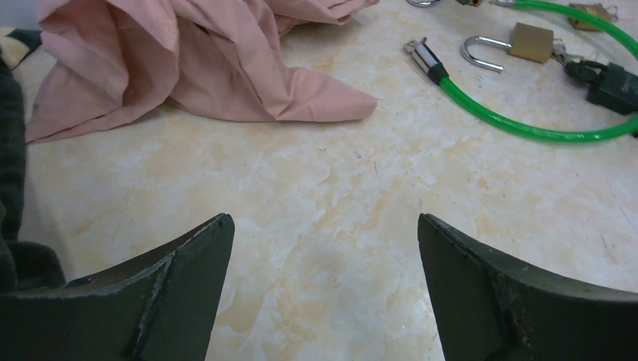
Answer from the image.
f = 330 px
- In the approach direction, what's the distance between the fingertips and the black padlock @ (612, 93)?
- The black padlock @ (612, 93) is 239 millimeters ahead.
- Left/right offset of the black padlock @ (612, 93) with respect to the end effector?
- Maybe 336 millimeters right.
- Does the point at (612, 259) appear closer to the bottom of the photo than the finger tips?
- Yes.
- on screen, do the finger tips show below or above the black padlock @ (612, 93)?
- The finger tips appear below the black padlock @ (612, 93) in the photo.
